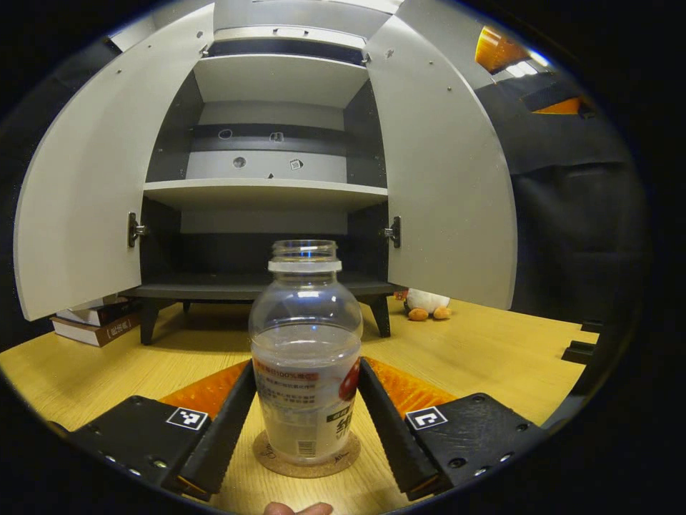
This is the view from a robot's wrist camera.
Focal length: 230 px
Of the surface at <459, 341> and the surface at <425, 164>, the one nearer the lens is the surface at <425, 164>.
Relative to the camera, the surface at <259, 219> sits at a depth of 57 cm.
The surface at <396, 347> and the surface at <168, 400> sit about 40 cm from each other.
